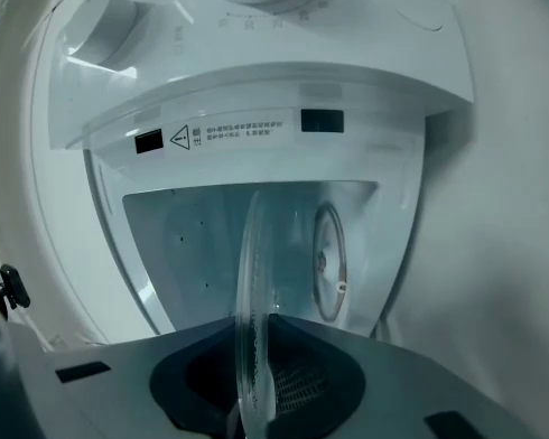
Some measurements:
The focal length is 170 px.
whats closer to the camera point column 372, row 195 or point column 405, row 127 point column 405, row 127
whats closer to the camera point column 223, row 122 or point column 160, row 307 point column 223, row 122
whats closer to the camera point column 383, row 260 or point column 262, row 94 point column 262, row 94
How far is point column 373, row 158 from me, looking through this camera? 8.4 centimeters
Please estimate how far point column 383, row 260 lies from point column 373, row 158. 7.3 centimeters
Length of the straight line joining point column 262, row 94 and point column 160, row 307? 19.2 centimeters
